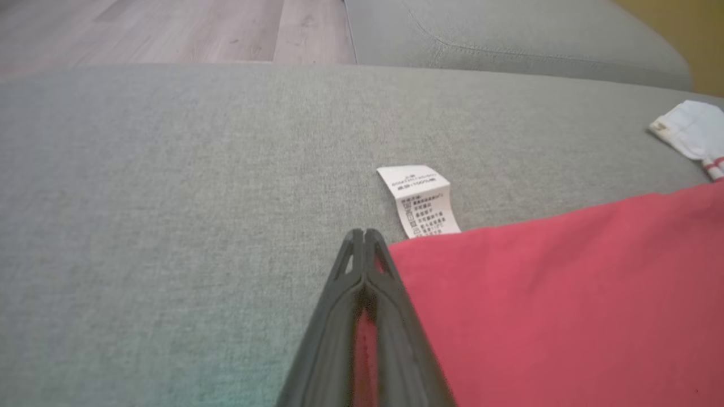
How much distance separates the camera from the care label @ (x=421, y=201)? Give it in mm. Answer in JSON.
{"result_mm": 128}
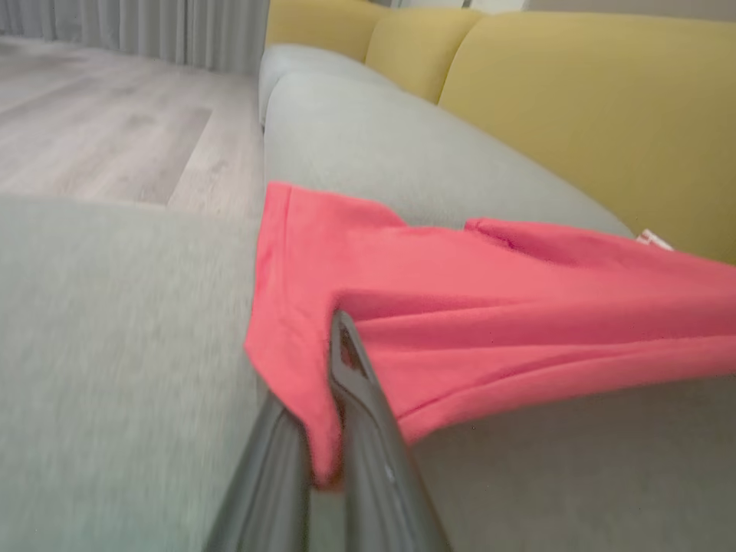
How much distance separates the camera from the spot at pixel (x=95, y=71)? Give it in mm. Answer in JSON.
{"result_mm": 2061}
